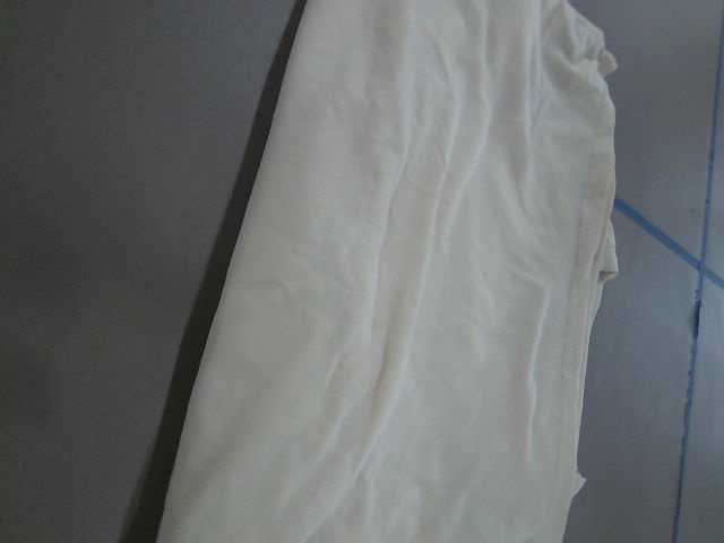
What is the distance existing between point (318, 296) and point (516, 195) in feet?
0.611

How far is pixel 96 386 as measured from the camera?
197 mm

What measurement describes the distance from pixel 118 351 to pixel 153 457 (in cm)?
4.5

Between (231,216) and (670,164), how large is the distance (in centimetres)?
45.4

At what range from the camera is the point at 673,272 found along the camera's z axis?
50.3cm

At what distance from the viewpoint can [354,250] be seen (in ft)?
0.804

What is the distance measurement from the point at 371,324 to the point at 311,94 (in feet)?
0.362

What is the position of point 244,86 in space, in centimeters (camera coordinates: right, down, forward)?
(-5.3, -8.5, 23.8)

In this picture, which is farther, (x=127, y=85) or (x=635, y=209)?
(x=635, y=209)

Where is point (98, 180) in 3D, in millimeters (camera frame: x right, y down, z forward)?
(-100, -36, 200)

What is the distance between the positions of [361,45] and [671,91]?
0.401m

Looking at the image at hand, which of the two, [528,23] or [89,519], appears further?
[528,23]

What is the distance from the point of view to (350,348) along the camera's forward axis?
0.795 ft

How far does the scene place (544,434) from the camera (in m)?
0.364

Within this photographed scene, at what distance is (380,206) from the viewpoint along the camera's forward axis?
0.258 meters

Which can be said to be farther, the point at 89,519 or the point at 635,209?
the point at 635,209

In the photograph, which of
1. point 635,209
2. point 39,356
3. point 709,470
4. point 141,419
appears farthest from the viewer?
point 709,470

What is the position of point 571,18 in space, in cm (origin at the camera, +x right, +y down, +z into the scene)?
(14.3, -17.5, 35.8)

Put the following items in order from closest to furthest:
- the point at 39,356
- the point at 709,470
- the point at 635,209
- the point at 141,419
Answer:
the point at 39,356 < the point at 141,419 < the point at 635,209 < the point at 709,470

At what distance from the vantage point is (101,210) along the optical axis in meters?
0.200

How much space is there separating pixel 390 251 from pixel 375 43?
10.2 centimetres

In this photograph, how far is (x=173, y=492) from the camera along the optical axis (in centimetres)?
20.3

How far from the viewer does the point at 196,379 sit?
0.718ft
